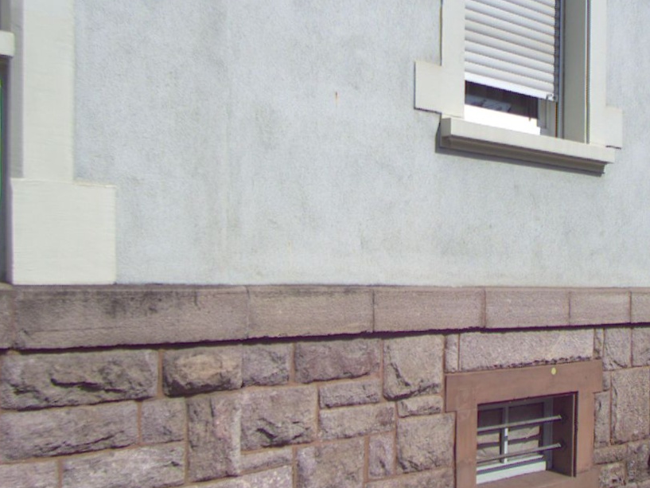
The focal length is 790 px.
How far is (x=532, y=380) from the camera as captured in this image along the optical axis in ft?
14.1

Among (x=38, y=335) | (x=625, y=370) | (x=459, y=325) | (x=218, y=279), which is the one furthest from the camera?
(x=625, y=370)

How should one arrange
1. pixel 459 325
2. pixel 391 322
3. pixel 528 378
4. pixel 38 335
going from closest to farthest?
pixel 38 335 → pixel 391 322 → pixel 459 325 → pixel 528 378

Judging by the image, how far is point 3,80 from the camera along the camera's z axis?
2929 millimetres

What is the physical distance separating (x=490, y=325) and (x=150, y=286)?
1874mm

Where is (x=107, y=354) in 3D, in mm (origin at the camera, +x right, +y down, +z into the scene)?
(-780, 389, 2933)

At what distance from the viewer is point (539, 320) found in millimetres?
4277

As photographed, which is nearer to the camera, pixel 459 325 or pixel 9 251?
pixel 9 251

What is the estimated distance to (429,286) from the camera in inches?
153

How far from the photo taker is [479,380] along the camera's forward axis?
4.06m

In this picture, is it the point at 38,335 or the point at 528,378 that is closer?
the point at 38,335

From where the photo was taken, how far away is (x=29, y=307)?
2.79m

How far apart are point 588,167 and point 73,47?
301cm

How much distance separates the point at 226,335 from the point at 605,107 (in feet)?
9.43

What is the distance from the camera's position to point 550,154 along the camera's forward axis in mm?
4424

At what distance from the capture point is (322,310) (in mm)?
3505

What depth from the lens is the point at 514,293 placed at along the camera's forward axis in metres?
4.17

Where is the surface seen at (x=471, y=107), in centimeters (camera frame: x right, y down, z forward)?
(85, -75, 454)

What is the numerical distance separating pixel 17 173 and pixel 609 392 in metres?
3.54

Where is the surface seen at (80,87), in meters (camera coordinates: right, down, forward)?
(-0.89, -0.55, 3.02)

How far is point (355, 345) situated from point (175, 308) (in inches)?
35.9

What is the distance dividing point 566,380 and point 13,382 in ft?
9.80

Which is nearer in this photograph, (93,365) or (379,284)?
(93,365)
